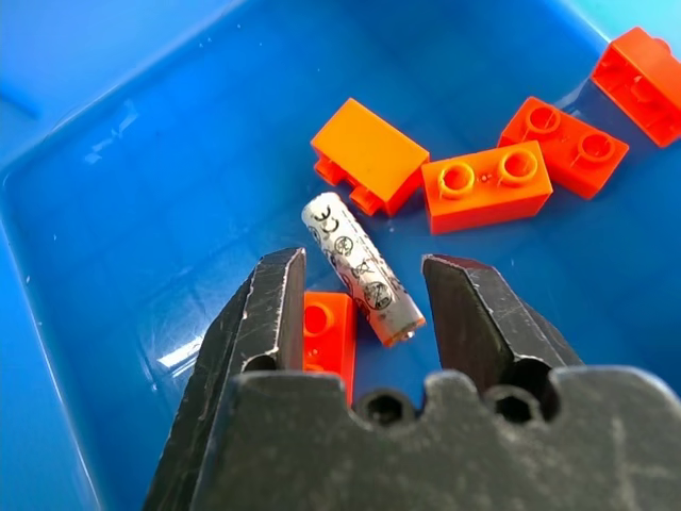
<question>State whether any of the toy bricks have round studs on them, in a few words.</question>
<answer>Yes, several have round studs.</answer>
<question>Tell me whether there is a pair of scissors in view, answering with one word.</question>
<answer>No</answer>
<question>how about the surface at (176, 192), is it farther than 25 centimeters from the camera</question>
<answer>No.</answer>
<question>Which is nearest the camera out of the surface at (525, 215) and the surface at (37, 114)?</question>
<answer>The surface at (525, 215).</answer>
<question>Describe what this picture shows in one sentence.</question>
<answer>A dark two-fingered gripper reaches into a blue plastic bin holding a worn silver-grey battery and several orange-red toy bricks.</answer>
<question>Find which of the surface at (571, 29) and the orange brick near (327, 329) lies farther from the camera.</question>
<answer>The surface at (571, 29).</answer>
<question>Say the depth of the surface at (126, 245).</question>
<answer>15.7 centimeters.</answer>
